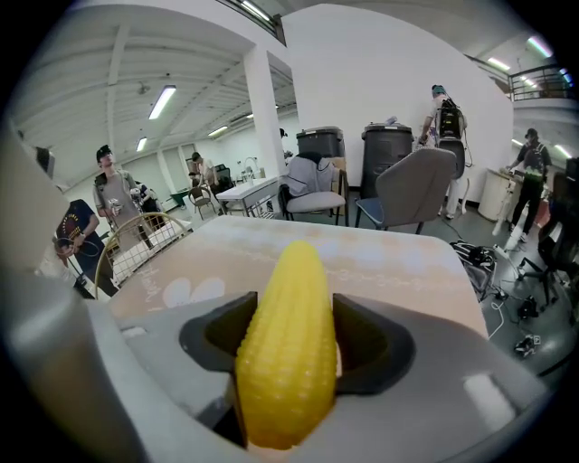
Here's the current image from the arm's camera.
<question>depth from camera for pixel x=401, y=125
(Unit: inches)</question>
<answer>~39.4 in</answer>
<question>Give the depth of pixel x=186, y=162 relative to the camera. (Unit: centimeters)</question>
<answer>~434.4 cm</answer>
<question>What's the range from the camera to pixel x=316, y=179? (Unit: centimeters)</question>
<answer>~117.7 cm</answer>
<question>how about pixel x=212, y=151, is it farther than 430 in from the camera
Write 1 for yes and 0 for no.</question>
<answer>0</answer>
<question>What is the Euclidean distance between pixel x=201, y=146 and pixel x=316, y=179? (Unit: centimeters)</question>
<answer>~559.7 cm</answer>
